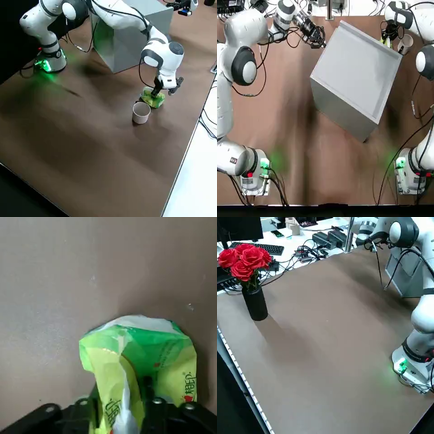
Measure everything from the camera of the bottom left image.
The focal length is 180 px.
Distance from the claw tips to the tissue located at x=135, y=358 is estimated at 4cm.
